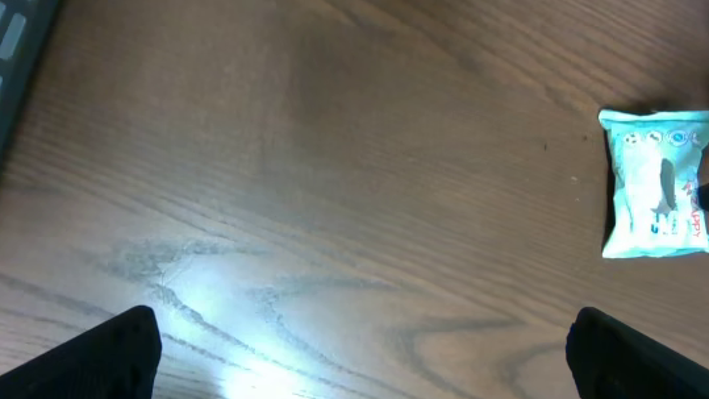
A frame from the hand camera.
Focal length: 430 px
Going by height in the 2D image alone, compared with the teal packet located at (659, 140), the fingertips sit lower.
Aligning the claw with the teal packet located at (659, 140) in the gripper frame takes 25.0 centimeters right and 5.5 centimeters down.
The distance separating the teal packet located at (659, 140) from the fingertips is 36.9 centimeters.
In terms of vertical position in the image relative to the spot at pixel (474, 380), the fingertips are further up.
